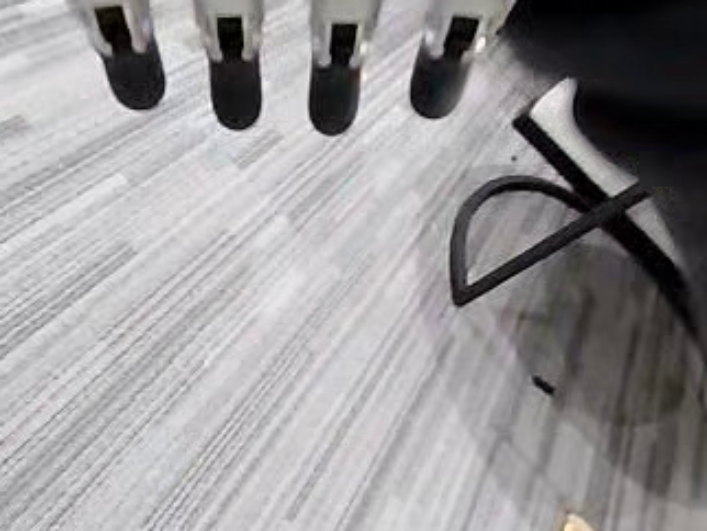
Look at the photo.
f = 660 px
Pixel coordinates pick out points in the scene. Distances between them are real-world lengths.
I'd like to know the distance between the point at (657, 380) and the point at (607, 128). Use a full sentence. In the real scene, the point at (657, 380) and the point at (607, 128) are separated by 116.1cm, point to point.
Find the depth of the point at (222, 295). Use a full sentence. The point at (222, 295) sits 70.3cm from the camera.
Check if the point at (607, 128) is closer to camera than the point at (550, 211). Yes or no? Yes.
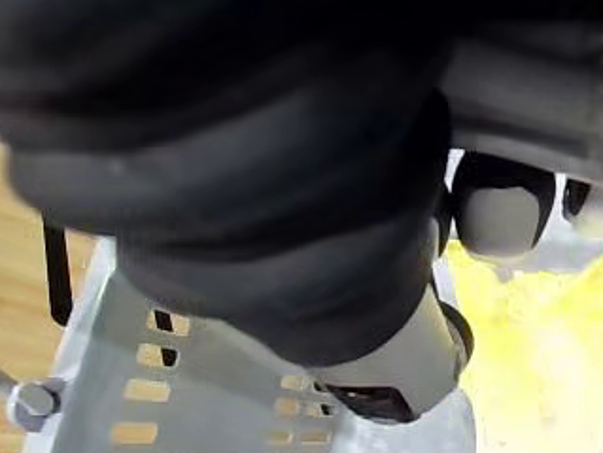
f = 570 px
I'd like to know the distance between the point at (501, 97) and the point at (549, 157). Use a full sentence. In the real scene, the point at (501, 97) and the point at (549, 157) are separated by 0.9cm, point to point.
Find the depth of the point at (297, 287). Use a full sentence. The point at (297, 287) sits 6.5cm from the camera.
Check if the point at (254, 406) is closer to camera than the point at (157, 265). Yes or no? No.
